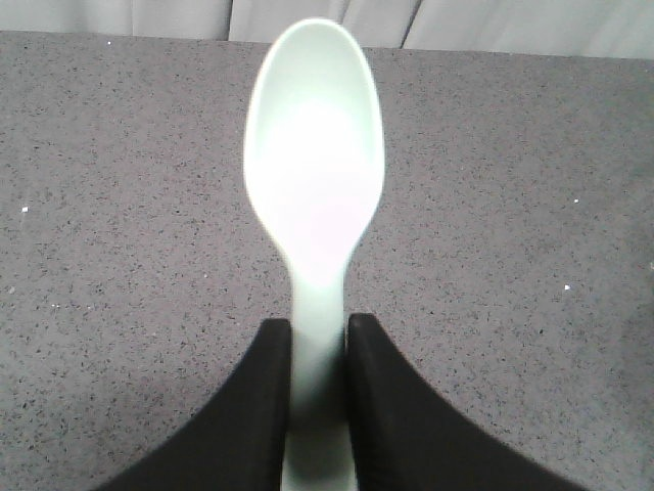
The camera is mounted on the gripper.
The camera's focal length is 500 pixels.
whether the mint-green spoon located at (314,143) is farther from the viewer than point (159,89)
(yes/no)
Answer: no
